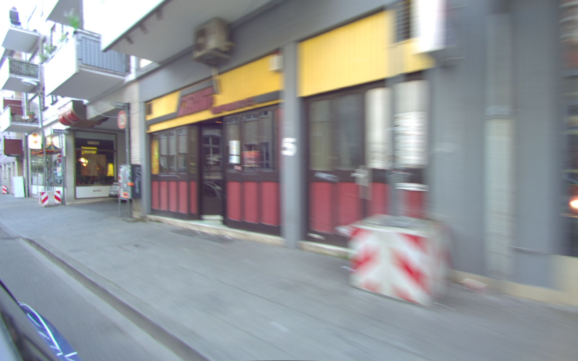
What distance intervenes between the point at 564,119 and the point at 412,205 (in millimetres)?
1778

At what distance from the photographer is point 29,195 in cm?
2151

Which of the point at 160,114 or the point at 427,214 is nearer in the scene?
the point at 427,214

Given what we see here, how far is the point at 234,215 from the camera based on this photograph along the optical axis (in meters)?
6.63

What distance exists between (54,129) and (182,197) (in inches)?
539

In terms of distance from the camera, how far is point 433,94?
372 centimetres

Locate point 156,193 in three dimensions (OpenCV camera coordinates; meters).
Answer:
(-3.87, 0.41, 9.06)

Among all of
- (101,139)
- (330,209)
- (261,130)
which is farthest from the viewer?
(101,139)

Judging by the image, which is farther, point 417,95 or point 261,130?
point 261,130

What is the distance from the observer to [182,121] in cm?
784

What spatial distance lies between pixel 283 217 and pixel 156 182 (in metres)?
5.39

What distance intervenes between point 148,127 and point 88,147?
976cm

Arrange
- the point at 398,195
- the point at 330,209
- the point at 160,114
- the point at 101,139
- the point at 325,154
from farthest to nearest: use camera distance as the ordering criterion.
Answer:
the point at 101,139
the point at 160,114
the point at 325,154
the point at 330,209
the point at 398,195

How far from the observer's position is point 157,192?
29.5ft

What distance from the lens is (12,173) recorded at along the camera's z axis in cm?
2601

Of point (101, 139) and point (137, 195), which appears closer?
point (137, 195)

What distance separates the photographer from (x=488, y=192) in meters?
3.40

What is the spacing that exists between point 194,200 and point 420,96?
595cm

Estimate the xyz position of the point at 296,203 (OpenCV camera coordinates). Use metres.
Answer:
(0.21, 0.40, 5.20)

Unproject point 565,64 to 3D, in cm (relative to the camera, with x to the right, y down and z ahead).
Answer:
(277, -110, 296)

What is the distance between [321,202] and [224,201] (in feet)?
11.8

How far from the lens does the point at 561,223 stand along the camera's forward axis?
2.95 meters

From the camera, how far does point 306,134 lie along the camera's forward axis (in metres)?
5.28
